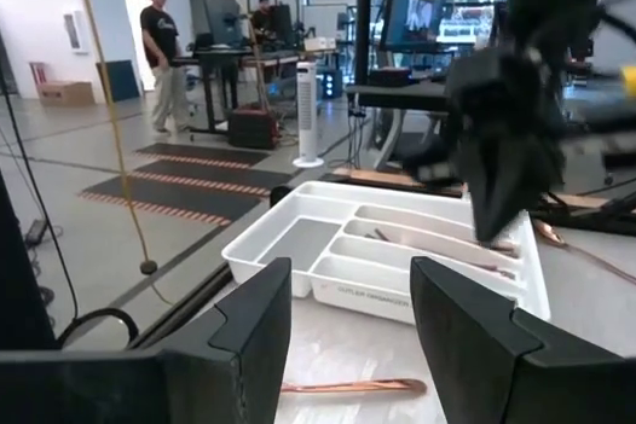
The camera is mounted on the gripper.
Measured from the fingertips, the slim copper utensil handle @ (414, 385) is 31 cm away.
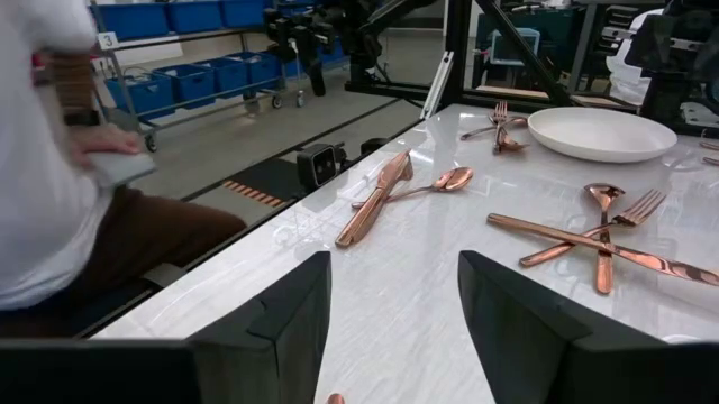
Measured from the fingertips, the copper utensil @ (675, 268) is 32 cm away.
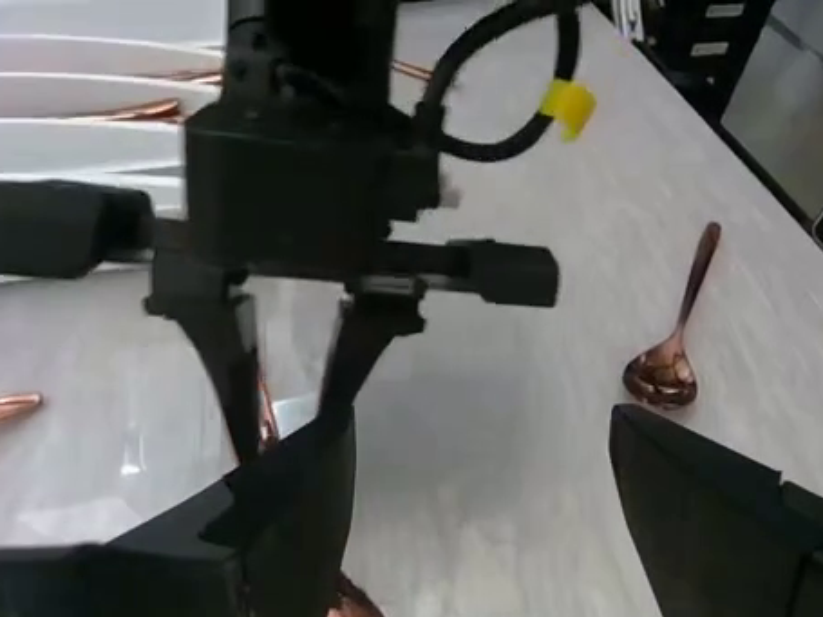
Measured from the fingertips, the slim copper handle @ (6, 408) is 27 cm away.
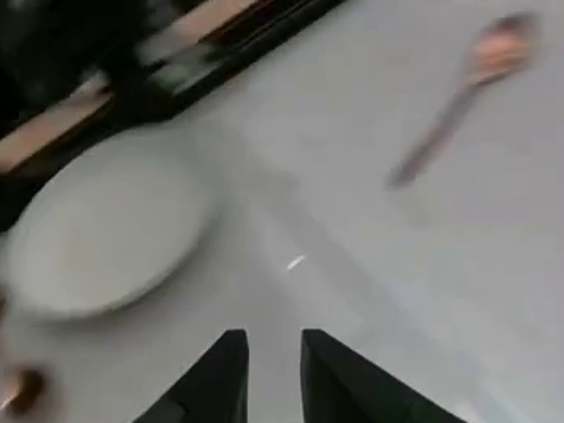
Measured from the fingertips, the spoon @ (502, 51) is 36 cm away.
